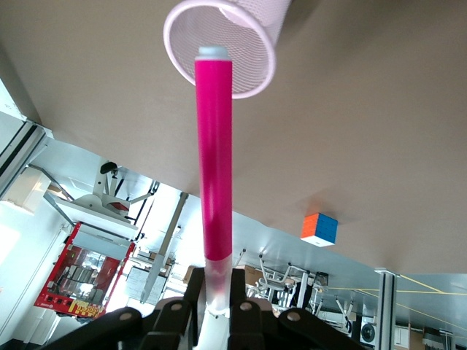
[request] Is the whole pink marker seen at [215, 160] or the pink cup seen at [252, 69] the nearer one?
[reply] whole pink marker
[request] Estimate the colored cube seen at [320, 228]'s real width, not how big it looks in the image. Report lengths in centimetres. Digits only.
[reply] 8.2
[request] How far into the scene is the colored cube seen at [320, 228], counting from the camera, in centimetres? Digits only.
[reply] 65.8
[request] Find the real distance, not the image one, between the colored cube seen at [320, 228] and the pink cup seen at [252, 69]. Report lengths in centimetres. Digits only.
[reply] 49.8
